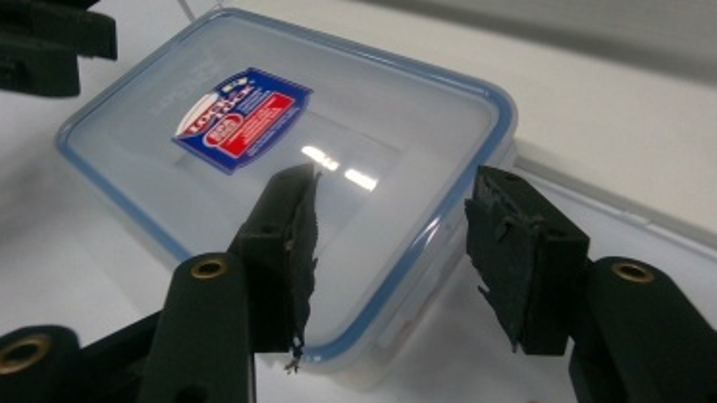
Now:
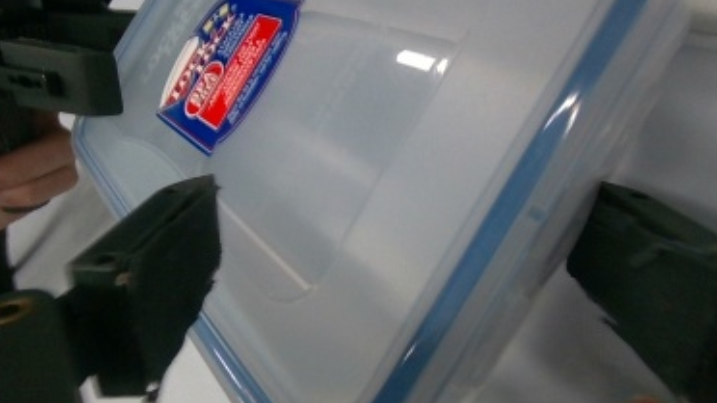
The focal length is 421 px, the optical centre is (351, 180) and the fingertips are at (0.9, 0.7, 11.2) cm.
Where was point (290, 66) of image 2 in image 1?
[298, 131]
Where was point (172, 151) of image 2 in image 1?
[189, 168]
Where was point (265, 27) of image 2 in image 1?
[280, 101]
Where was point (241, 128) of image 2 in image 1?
[260, 160]
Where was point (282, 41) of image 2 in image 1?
[295, 112]
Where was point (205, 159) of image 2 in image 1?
[225, 177]
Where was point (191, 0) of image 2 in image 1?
[208, 67]
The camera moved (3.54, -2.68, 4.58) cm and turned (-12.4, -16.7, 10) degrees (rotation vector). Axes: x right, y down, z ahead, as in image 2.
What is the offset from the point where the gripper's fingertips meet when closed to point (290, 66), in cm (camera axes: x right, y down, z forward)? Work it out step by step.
Match in image 1: (298, 131)
Lens distortion: small
Corrected for the turn = (298, 131) rotated by (12.4, 16.7, -10) degrees = (405, 34)
Shift in x = 405 − 290 = 115 px
Pixels from centre = 405 − 351 = 54 px
Depth = (focal length × move right − pixels from centre × move ahead) / shift = (421 × 3.54 − 54 × 4.58) / 115 = (1490.34 − 247.32) / 115 = 1243.02 / 115 = 10.8 cm
Right of the camera = (x − centre x) × depth / focal length = (290 − 351) × 10.8 / 421 = -1.6 cm
Down from the camera = (y − centre y) × depth / focal length = (66 − 180) × 10.8 / 421 = -2.9 cm
Offset = (right, down, depth) − fingertips = (-1.6, -2.9, 10.8) − (0.9, 0.7, 11.2) = (-2.5, -3.6, -0.4) cm
Would the fingertips close on that exact spot? no
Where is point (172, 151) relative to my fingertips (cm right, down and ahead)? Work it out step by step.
Match in image 1: (189, 168)
Lens distortion: small
Corrected for the turn = (189, 168) rotated by (12.4, 16.7, -10) degrees = (309, 96)
Shift in x = 309 − 172 = 137 px
Pixels from centre = 309 − 351 = -42 px
Depth = (focal length × move right − pixels from centre × move ahead) / shift = (421 × 3.54 − (-42) × 4.58) / 137 = (1490.34 − (-192.36)) / 137 = 1682.7 / 137 = 12.3 cm
Right of the camera = (x − centre x) × depth / focal length = (172 − 351) × 12.3 / 421 = -5.2 cm
Down from the camera = (y − centre y) × depth / focal length = (151 − 180) × 12.3 / 421 = -0.8 cm
Offset = (right, down, depth) − fingertips = (-5.2, -0.8, 12.3) − (0.9, 0.7, 11.2) = (-6.1, -1.5, 1.1) cm
Would the fingertips close on that exact spot? no
